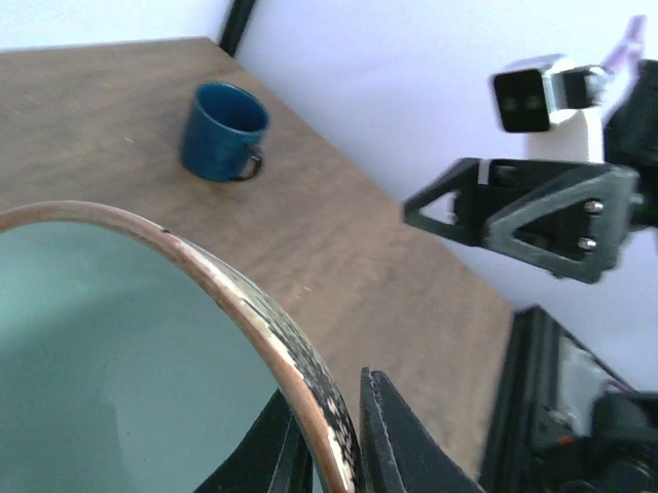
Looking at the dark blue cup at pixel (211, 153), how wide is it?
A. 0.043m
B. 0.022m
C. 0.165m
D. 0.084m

D

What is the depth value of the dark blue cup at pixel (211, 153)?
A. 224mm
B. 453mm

B

